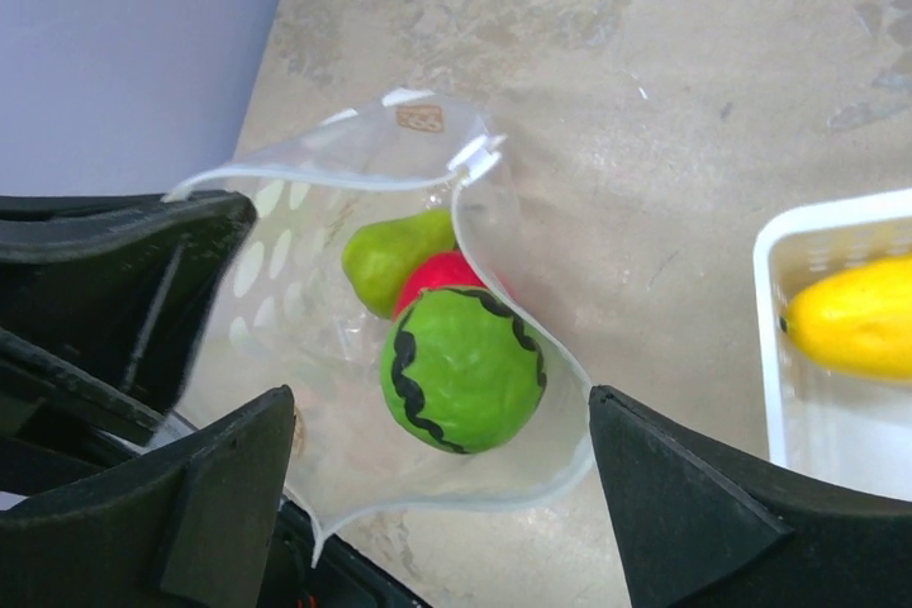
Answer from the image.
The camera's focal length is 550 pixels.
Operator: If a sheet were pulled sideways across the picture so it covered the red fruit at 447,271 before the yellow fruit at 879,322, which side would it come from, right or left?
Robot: Left
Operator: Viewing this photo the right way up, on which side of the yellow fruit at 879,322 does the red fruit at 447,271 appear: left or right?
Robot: Left
